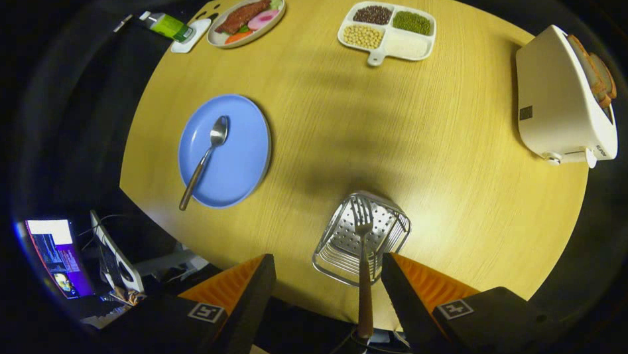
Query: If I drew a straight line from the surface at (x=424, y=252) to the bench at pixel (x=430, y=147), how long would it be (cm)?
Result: 16.6 cm
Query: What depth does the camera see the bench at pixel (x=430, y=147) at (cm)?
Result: 26.0 cm
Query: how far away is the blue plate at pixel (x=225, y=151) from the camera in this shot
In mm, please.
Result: 351 mm
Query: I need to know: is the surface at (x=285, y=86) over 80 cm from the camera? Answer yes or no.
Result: no
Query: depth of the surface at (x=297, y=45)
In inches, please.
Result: 12.8 in
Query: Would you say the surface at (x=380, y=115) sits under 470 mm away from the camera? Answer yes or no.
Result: yes
